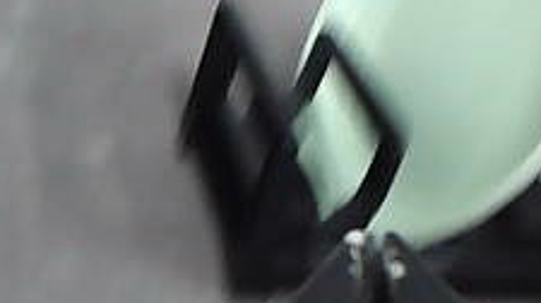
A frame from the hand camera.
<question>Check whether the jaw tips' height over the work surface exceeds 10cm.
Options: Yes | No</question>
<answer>Yes</answer>
